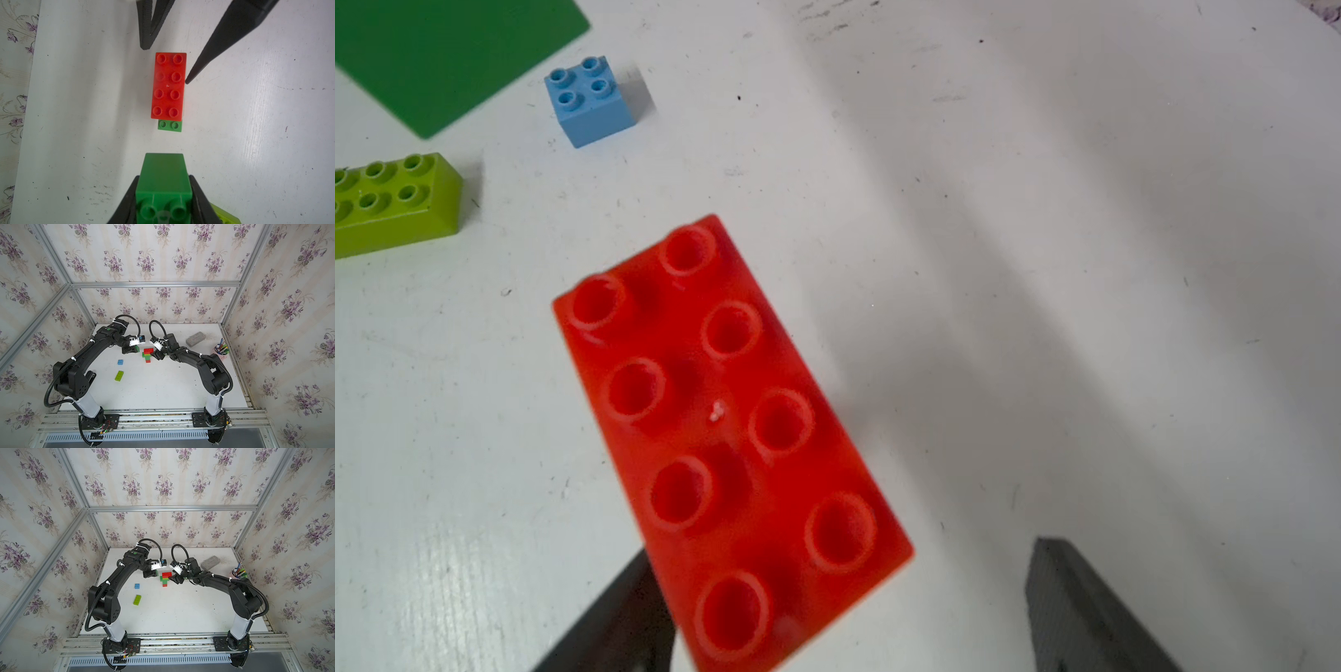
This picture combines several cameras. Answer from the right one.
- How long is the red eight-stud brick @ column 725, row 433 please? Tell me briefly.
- Around 2.4 inches, longest side.
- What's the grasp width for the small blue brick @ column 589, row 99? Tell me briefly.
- The small blue brick @ column 589, row 99: about 1.3 inches.
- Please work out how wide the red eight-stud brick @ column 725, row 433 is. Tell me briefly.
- roughly 1.2 inches
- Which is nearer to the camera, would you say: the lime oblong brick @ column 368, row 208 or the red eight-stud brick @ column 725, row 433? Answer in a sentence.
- The red eight-stud brick is nearer the lens.
